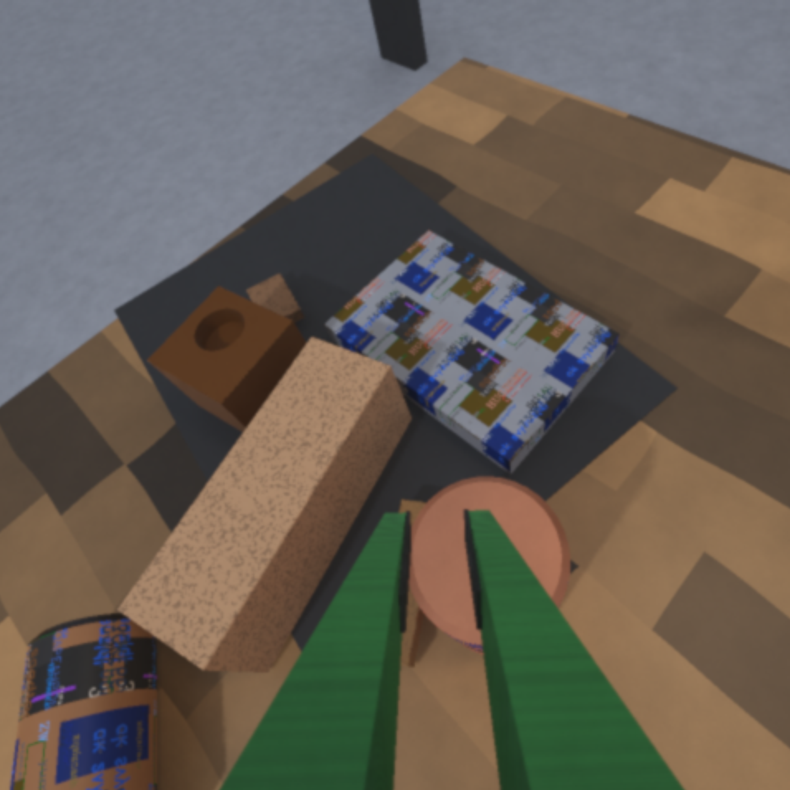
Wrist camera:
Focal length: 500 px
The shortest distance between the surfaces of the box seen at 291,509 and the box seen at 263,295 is 9.1 cm.
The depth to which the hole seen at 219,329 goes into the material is 1.5 cm.
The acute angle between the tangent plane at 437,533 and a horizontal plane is 0 deg.
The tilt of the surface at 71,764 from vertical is 65 deg.
